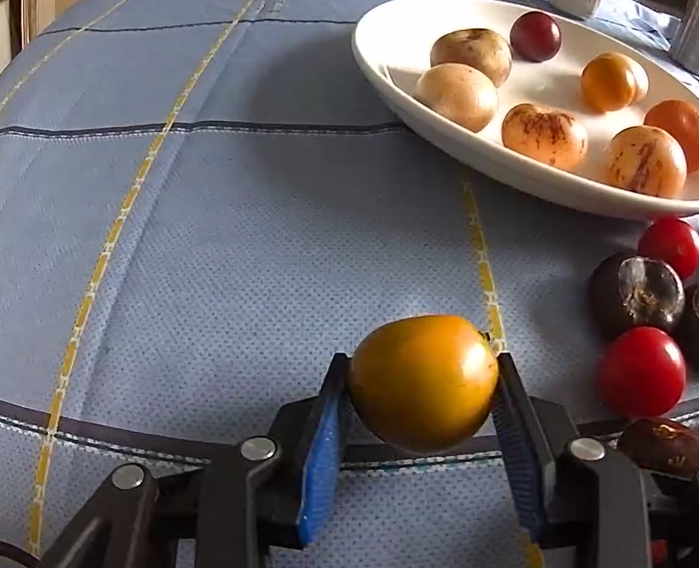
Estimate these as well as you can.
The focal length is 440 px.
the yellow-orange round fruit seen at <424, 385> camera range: 9.4 centimetres
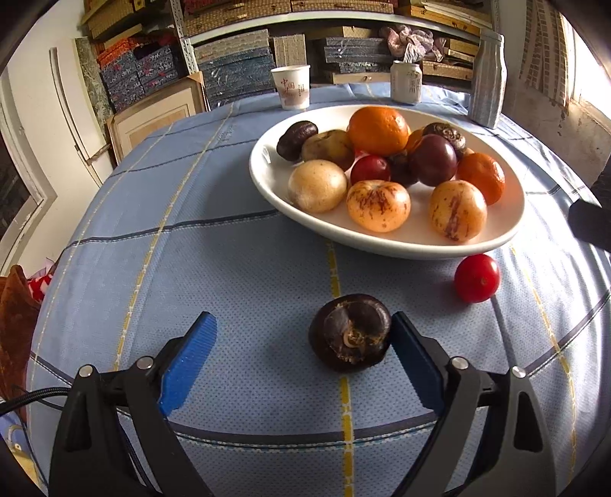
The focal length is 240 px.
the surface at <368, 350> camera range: 9.7 centimetres
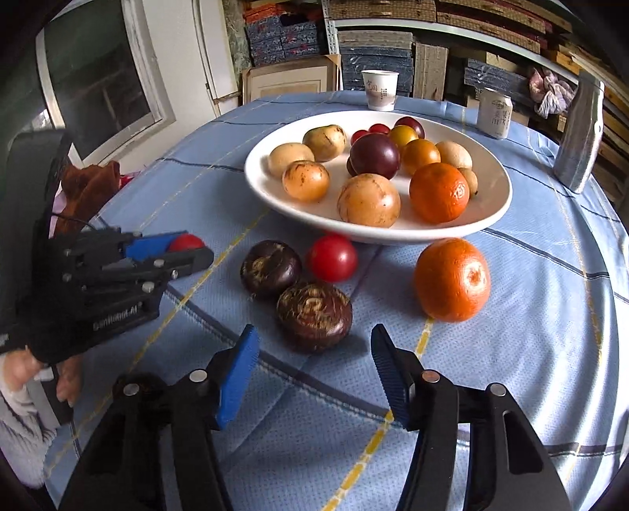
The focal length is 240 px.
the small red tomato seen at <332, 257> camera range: 13.6 centimetres
